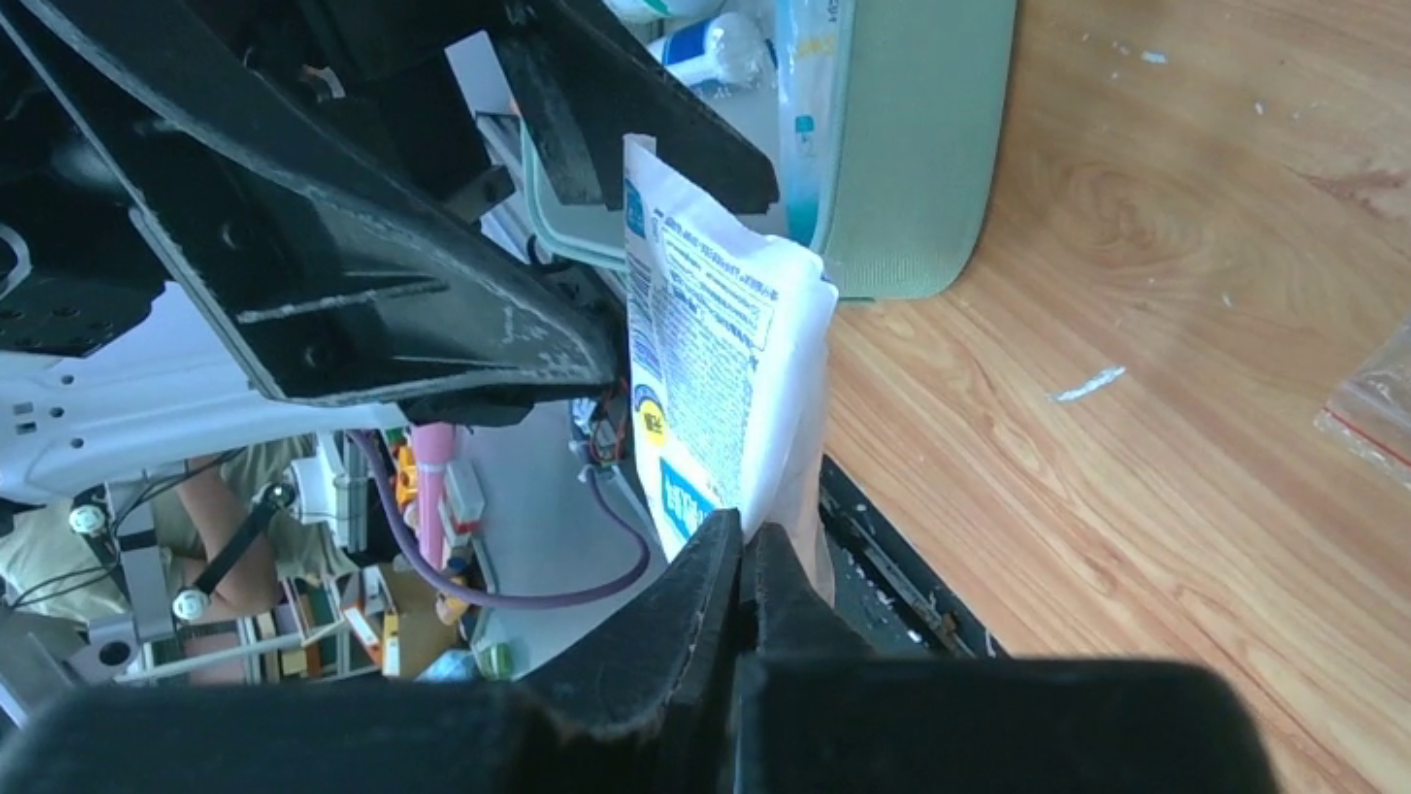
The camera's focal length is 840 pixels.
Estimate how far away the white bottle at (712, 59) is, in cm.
40.7
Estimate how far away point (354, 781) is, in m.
0.031
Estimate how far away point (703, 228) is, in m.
0.136
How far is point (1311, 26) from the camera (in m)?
0.222
